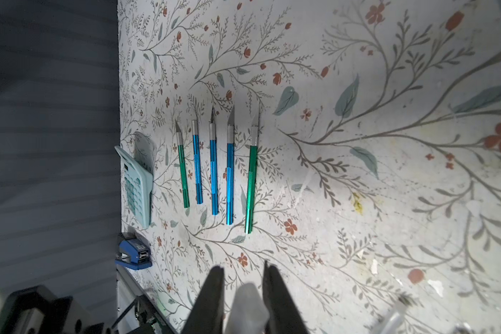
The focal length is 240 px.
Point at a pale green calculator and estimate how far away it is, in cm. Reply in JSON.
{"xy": [137, 183], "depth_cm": 47.6}
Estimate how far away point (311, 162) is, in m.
0.216
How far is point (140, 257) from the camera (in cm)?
48.6
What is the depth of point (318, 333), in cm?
21.3
